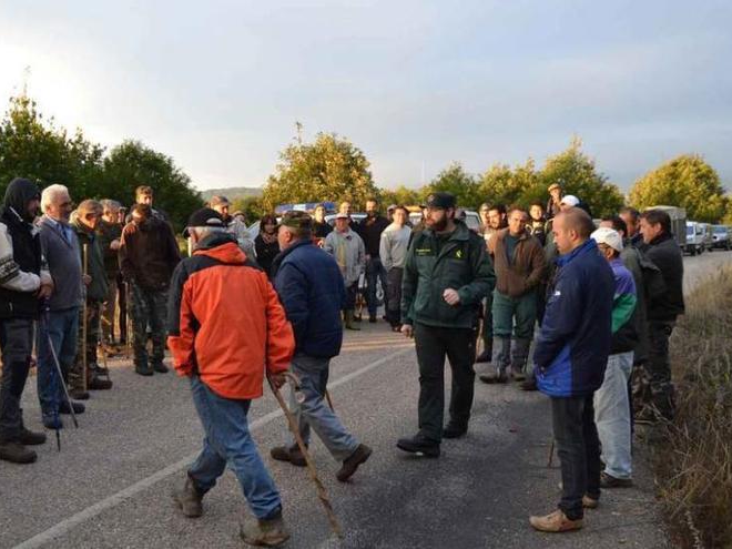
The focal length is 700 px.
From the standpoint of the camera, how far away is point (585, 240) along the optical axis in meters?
4.51

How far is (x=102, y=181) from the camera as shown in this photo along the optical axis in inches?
1504

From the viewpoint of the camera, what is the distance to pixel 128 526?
164 inches

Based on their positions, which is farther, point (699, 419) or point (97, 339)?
point (97, 339)

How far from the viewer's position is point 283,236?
17.3 feet

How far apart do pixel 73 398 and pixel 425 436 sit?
385 cm

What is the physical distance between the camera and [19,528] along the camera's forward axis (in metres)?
4.11

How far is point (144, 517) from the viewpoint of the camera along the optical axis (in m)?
4.31

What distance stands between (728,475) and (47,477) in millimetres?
4743

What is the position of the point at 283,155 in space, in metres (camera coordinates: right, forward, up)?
(-4.70, 39.26, 6.73)

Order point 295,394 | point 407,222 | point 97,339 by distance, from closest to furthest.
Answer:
point 295,394 < point 97,339 < point 407,222

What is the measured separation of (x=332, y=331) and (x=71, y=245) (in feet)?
9.60

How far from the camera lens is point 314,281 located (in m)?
5.04

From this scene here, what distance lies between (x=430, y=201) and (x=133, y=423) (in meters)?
3.40

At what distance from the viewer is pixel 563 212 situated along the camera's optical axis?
465 cm

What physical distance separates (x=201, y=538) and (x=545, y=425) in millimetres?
3827

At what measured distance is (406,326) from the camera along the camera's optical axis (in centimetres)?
620

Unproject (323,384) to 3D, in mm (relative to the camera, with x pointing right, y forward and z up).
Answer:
(-335, 5427, -858)

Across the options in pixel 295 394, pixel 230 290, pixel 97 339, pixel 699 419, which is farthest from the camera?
pixel 97 339

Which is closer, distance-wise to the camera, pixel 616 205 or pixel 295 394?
pixel 295 394

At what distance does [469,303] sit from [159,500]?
2.80 meters

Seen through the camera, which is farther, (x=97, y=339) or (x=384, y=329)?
(x=384, y=329)

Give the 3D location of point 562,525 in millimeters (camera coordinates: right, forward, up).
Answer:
(1218, 4400, -1556)
